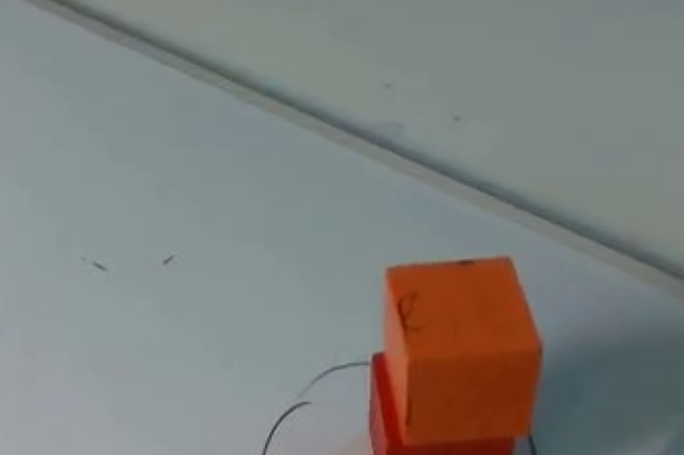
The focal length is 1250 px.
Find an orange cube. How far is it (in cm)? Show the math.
Position in the image: (462, 341)
Edge pixels: (455, 263), (470, 440)
Size in the image = sqrt((470 - 455)**2 + (440 - 263)**2) = 178 px
Actual size ~ 6.9 cm
Distance = focal length * actual size / size in the image = 1250 * 6.9 / 178 = 48.5 cm
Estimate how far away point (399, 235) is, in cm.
65.9
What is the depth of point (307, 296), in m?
0.629
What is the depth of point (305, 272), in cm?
64.3
